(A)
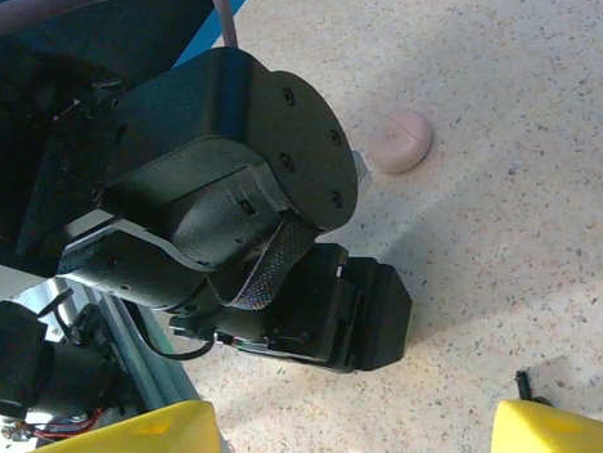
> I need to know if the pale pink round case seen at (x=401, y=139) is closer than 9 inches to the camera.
no
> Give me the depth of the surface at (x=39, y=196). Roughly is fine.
7 inches
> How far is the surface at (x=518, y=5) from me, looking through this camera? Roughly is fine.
15 inches
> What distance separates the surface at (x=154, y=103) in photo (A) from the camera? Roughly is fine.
6 inches
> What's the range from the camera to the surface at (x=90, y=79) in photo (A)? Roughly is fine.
7 inches
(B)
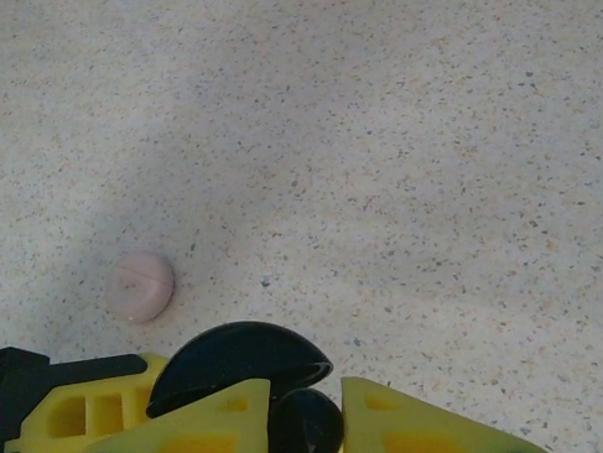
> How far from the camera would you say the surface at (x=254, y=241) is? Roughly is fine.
13 inches
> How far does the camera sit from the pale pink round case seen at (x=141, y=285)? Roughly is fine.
13 inches
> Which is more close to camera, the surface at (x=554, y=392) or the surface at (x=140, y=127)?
the surface at (x=554, y=392)
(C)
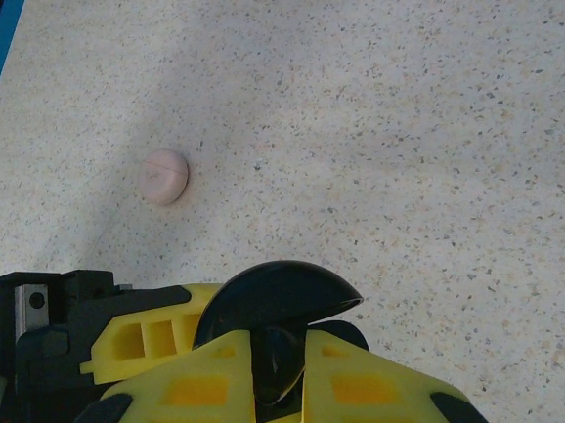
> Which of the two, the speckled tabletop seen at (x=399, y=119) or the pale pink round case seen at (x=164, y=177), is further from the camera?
the pale pink round case
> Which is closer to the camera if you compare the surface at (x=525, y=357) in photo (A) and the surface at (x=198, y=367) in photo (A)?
the surface at (x=525, y=357) in photo (A)
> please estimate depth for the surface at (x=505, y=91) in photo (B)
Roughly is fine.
13 inches
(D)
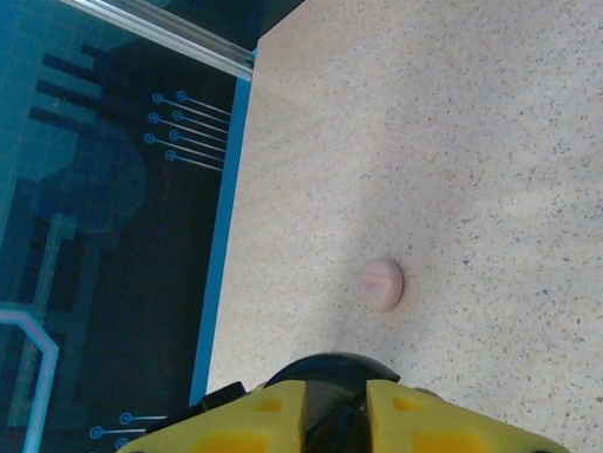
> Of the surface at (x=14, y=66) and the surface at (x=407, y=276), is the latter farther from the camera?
no
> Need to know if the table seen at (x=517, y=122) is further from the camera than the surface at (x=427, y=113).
no
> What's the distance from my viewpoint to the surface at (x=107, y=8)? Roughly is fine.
30 inches
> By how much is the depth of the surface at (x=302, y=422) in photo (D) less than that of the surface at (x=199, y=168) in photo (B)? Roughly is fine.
12 inches
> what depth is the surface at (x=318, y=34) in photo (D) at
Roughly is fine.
26 inches
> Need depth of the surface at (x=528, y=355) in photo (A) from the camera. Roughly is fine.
11 inches
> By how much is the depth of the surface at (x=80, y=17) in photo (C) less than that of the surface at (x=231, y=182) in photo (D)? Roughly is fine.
14 inches
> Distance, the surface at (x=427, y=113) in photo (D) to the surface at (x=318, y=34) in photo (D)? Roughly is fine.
11 inches
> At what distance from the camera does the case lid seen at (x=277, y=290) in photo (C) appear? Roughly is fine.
4 inches
